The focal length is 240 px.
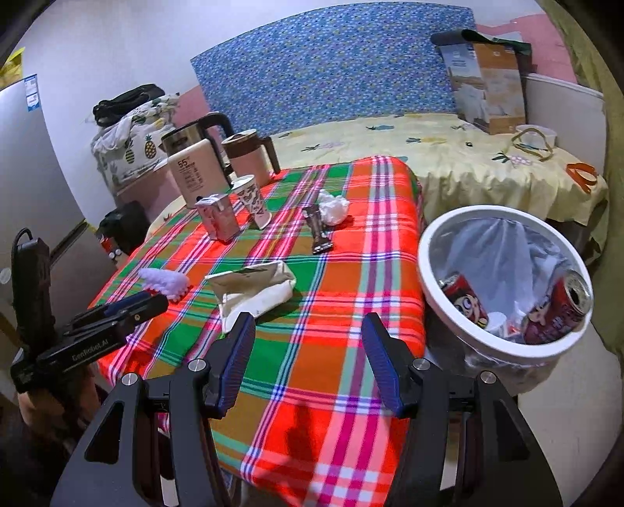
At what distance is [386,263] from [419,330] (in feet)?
0.284

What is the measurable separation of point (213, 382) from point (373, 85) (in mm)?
1585

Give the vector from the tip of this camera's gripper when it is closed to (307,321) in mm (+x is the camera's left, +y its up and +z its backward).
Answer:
(-1, -22, -89)

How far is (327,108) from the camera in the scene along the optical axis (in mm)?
1289

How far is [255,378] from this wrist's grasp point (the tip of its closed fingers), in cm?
9.4

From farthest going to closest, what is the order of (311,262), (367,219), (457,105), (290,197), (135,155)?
(457,105) → (135,155) → (290,197) → (367,219) → (311,262)

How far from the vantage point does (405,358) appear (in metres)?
0.077

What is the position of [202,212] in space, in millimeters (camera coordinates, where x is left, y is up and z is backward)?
(165, 75, -358)

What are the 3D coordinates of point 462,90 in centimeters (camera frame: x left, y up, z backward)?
(-87.7, 93.6, -86.6)

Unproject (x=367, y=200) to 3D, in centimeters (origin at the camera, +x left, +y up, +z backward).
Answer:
(-10.0, 9.3, -36.3)

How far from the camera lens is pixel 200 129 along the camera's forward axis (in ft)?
1.635

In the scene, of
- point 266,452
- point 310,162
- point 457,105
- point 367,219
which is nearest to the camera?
point 266,452

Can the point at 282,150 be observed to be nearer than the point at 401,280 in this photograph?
No

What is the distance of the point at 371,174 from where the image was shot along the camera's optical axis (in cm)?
44.2

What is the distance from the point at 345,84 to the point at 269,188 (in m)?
1.159

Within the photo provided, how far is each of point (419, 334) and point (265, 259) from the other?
0.208 m

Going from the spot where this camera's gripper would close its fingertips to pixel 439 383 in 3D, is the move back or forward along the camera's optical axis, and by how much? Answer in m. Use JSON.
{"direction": "back", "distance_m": 0.068}

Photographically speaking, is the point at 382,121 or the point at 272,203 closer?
the point at 272,203

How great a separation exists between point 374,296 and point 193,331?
199mm

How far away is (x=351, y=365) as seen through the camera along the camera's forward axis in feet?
0.568

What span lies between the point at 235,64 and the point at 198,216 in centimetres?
135.9

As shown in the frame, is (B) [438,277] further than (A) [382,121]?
No

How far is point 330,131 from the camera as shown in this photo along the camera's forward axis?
1.188 metres

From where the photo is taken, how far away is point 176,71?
3.541 feet

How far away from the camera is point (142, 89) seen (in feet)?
2.889

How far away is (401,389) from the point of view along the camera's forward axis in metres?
0.063

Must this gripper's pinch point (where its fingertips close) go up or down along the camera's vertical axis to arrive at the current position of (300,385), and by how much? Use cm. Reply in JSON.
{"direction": "down", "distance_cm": 6.3}
